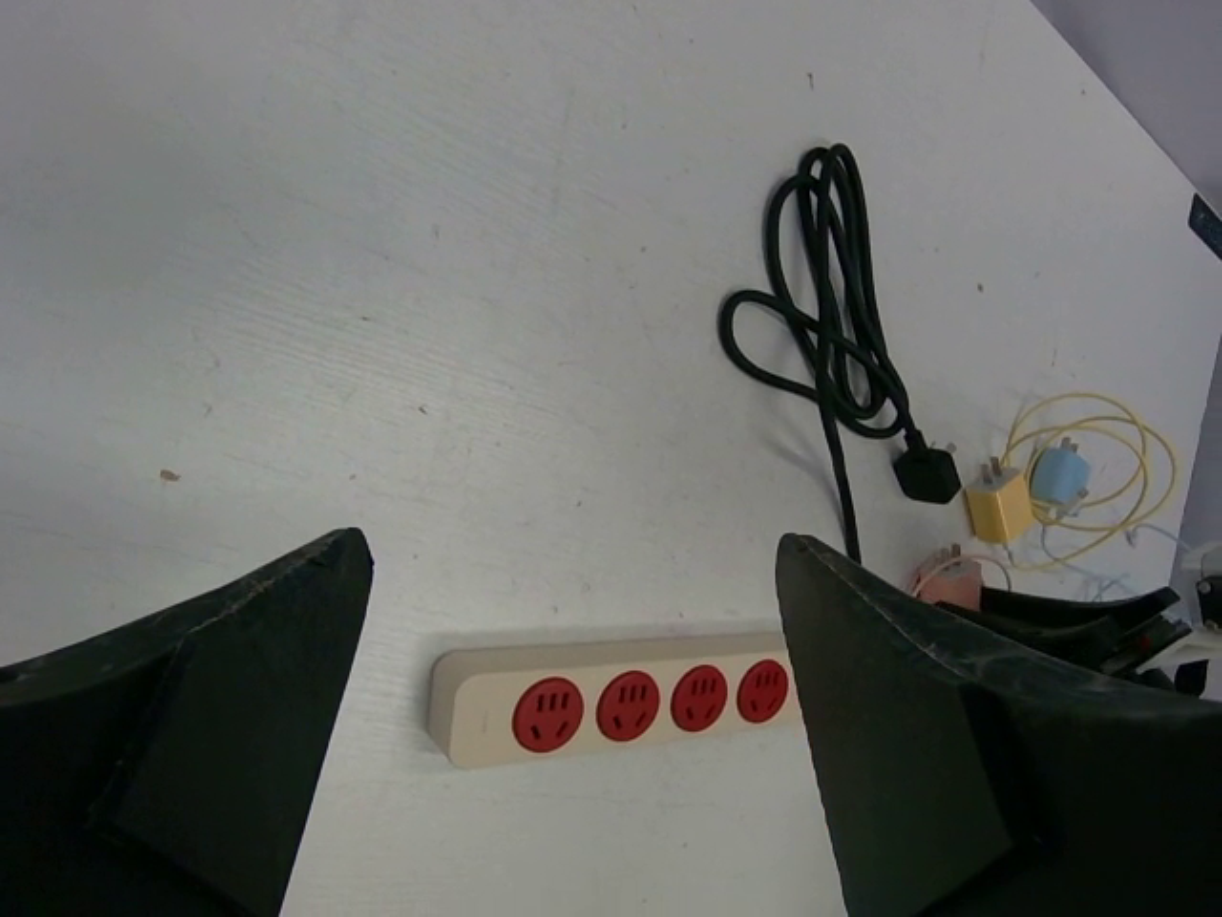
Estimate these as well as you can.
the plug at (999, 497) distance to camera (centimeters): 53.0
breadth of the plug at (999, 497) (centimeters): 4.4
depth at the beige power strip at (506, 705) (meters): 0.343
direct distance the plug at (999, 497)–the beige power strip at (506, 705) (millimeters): 388
